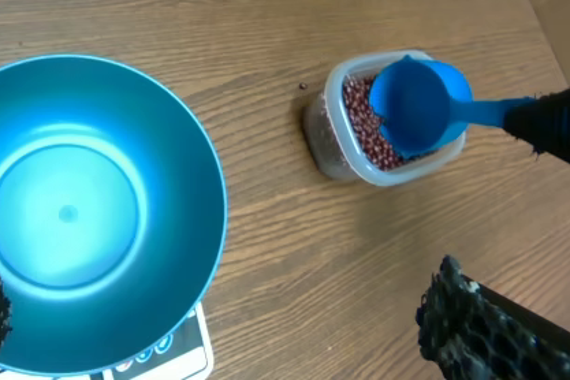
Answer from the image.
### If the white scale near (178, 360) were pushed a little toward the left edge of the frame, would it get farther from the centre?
yes

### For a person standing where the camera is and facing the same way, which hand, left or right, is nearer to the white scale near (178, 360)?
left

